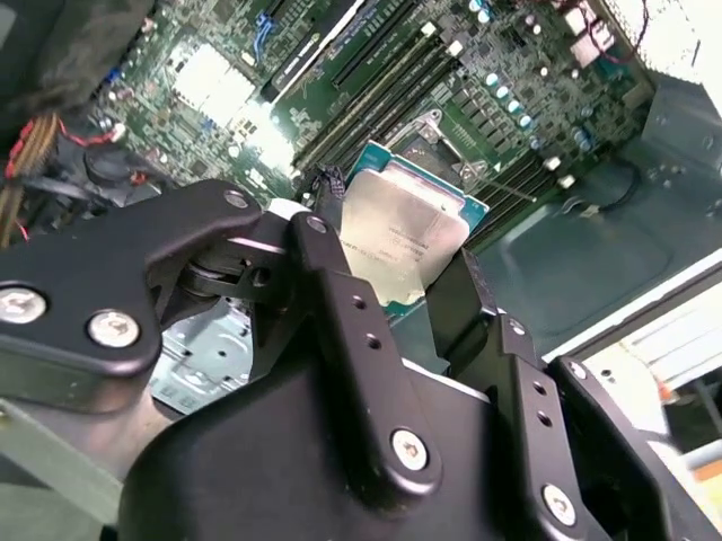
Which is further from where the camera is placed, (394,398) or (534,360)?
(534,360)

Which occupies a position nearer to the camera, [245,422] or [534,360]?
[245,422]

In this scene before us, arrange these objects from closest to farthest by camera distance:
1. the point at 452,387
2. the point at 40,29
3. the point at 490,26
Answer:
1. the point at 452,387
2. the point at 40,29
3. the point at 490,26

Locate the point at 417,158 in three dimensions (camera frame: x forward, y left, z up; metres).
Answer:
(0.350, -0.046, 0.085)

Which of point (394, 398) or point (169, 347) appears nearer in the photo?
point (394, 398)

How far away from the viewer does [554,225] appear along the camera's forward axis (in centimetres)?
35.3

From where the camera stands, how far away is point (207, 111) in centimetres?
32.9

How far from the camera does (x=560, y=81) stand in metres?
0.320

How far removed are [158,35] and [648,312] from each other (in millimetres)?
358

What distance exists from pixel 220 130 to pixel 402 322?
231mm

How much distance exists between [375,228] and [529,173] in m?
0.252

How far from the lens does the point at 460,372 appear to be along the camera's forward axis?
0.409 ft

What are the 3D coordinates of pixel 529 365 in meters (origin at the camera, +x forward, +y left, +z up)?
(0.104, -0.040, -0.023)

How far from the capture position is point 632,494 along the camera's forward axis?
89 mm

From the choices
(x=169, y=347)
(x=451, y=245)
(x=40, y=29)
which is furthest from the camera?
(x=169, y=347)

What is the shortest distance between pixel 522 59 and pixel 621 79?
0.235 feet

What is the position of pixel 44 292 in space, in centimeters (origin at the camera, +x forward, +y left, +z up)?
(6.3, 4.5, -0.4)

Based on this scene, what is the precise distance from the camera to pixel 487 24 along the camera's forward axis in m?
0.301

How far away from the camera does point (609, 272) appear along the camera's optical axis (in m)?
0.275

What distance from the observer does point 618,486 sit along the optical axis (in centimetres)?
9.2

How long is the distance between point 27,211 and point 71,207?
0.088ft

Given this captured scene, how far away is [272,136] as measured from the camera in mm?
346

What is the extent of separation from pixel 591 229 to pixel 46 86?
35.3 centimetres
